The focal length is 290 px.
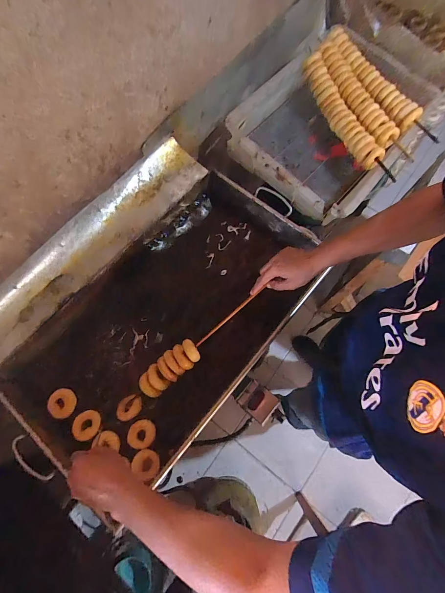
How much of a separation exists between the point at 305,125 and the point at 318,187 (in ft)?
0.860

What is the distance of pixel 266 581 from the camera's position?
320mm

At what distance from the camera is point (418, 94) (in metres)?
1.006

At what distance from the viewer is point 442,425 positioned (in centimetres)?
24.6

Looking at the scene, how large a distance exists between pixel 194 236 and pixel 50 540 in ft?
3.291

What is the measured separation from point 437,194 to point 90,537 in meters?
1.228

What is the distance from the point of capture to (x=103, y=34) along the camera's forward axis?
57.9 cm

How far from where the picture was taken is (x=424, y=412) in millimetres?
270

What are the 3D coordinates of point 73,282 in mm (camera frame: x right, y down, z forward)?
(-417, -39, 804)

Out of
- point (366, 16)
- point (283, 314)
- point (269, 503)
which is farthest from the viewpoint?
point (269, 503)

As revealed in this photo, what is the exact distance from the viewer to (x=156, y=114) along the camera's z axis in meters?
0.800

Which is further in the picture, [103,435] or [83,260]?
[83,260]

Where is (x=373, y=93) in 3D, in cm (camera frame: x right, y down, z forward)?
(51.3, -68.8, 97.5)

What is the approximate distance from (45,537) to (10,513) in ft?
0.409

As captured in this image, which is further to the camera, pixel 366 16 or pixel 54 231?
pixel 366 16

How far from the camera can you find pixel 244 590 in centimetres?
32.3

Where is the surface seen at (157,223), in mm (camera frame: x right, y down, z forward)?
(-192, -214, 848)

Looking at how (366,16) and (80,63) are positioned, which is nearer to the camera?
(80,63)

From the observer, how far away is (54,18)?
1.609 feet

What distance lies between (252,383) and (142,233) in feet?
1.885

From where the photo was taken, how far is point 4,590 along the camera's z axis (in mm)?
669

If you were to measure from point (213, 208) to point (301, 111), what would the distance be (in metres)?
0.513

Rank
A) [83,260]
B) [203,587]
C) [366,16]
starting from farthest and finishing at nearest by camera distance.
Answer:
1. [366,16]
2. [83,260]
3. [203,587]
